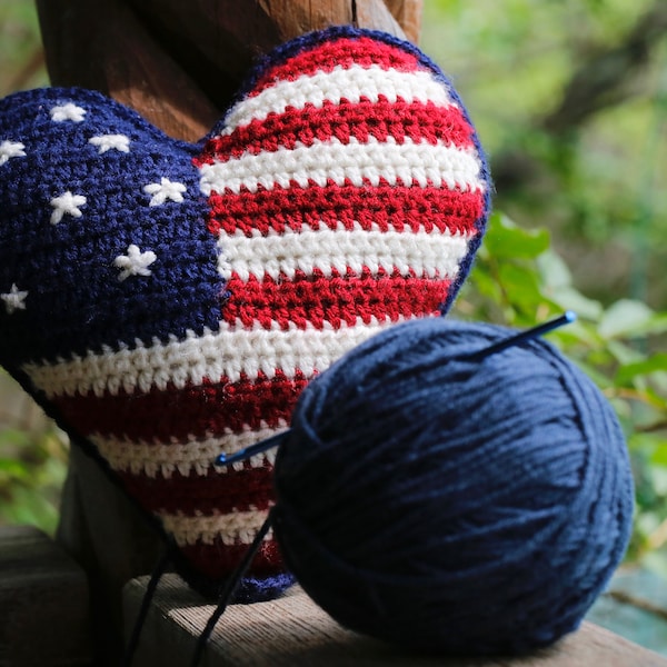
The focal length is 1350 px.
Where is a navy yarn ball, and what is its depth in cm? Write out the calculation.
Location: (454, 491)
Edge pixels: (277, 461), (630, 521)
Size in pixels = √((630 − 277)² + (521 − 461)²) = 358 px
Real size ≈ 11.6 cm
Depth = focal length × real size / size in pixels = 1350 × 11.6 / 358 = 43.7 cm
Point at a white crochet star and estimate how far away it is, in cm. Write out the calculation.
Location: (135, 262)
Edge pixels: (117, 267), (156, 255)
Size in pixels = √((156 − 117)² + (267 − 255)²) = 41 px
Real size ≈ 1.6 cm
Depth = focal length × real size / size in pixels = 1350 × 1.6 / 41 = 52.7 cm
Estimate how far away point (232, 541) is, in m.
0.552
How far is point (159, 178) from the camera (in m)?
0.551
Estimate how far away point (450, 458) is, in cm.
42.8
